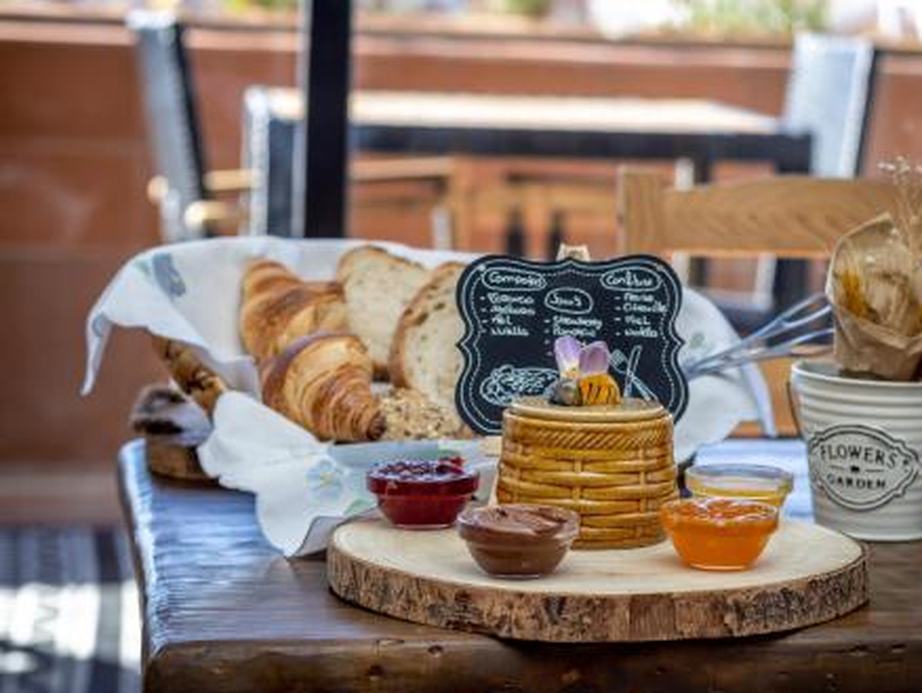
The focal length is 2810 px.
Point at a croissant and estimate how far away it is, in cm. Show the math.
Location: (325, 388)
Endpoints: (276, 357), (384, 426)
Size in the image = sqrt((384 - 276)**2 + (426 - 357)**2) = 128 px
True size ~ 8.2 cm
Distance = focal length * true size / size in the image = 2810 * 8.2 / 128 = 180.0 cm
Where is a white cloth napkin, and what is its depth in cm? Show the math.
Location: (285, 445)
Endpoints: (89, 357), (771, 420)
Size in the image = sqrt((771 - 89)**2 + (420 - 357)**2) = 685 px
True size ~ 44.8 cm
Distance = focal length * true size / size in the image = 2810 * 44.8 / 685 = 183.8 cm
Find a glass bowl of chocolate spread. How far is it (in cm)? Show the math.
Location: (518, 538)
Endpoints: (464, 538), (575, 538)
Size in the image = 575 - 464 = 111 px
True size ~ 5.9 cm
Distance = focal length * true size / size in the image = 2810 * 5.9 / 111 = 149.4 cm
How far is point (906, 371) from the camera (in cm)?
169.3
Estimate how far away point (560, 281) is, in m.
1.720
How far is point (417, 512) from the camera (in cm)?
159.0
